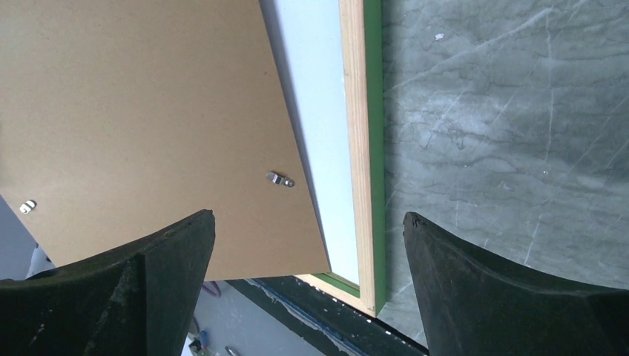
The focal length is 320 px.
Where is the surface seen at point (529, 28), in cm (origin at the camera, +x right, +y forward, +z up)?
(9.3, 14.1, 6.5)

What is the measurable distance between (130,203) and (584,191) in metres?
0.339

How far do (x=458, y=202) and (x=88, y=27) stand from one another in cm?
28.6

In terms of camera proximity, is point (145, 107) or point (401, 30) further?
point (145, 107)

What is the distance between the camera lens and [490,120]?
0.549 ft

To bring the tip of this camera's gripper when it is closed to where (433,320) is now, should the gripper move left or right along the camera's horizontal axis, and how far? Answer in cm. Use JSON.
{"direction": "right", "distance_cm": 4.4}

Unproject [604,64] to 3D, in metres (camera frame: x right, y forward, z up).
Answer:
(0.117, 0.131, 0.046)

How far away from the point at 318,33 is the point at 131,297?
0.181m

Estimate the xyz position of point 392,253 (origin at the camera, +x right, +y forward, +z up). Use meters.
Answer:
(0.057, 0.255, -0.061)

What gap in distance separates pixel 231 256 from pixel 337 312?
12.9cm

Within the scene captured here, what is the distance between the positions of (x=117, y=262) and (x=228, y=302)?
0.508 metres

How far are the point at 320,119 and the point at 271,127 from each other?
1.61 inches

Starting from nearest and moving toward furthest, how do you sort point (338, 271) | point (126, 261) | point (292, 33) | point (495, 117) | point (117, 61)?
point (126, 261)
point (495, 117)
point (292, 33)
point (117, 61)
point (338, 271)

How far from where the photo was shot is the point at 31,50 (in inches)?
9.73

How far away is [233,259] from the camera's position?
31.4 centimetres

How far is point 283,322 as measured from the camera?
435 mm

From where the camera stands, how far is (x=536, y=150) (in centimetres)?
16.0

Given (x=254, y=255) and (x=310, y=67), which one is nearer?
(x=310, y=67)

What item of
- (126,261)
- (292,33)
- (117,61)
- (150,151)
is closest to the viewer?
(126,261)

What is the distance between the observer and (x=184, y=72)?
0.781 ft

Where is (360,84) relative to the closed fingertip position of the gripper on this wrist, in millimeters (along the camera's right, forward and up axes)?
(29, 33, 71)

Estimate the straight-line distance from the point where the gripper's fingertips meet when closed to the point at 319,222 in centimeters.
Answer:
13.4

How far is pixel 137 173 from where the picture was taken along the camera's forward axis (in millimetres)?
283

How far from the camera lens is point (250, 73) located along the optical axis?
0.232 meters

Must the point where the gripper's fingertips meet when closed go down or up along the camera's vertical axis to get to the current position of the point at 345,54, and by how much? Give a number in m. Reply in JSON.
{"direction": "up", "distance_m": 0.087}

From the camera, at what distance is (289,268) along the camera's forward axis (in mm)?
309

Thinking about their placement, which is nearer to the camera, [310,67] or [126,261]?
[126,261]
